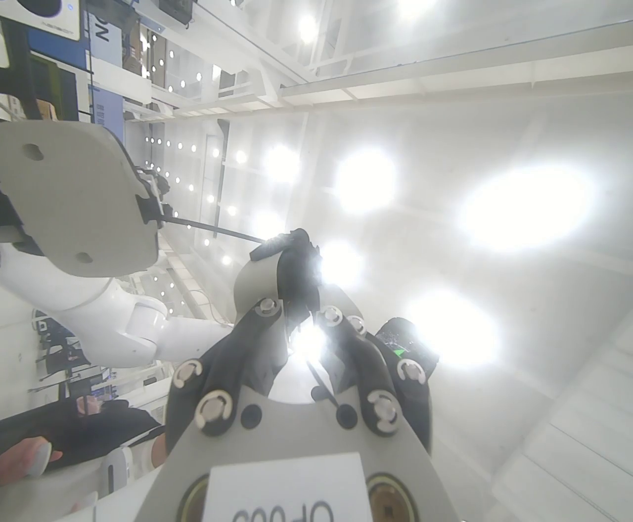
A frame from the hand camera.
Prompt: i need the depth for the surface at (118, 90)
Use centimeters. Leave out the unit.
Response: 480.1

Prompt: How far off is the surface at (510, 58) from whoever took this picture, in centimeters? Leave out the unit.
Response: 318.0

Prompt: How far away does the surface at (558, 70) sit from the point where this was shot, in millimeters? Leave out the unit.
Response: 3071

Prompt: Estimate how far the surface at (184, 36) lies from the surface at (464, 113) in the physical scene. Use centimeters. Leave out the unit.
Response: 530.2

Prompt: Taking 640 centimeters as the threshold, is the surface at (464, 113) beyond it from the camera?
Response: Nope

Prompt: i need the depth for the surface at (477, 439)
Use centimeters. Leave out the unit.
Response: 430.9

